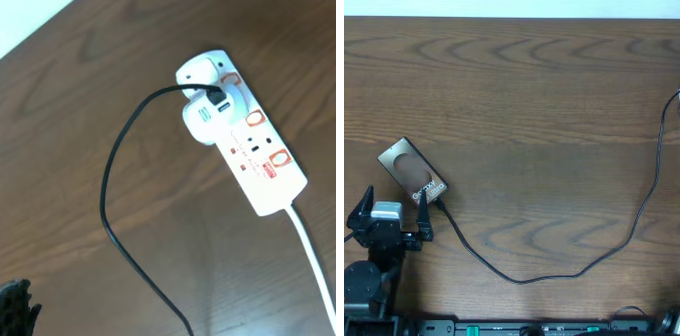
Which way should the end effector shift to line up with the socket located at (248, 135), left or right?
Right.
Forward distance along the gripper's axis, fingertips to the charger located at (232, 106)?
Around 28 cm.
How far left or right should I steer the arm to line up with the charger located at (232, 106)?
Right by 5 cm.
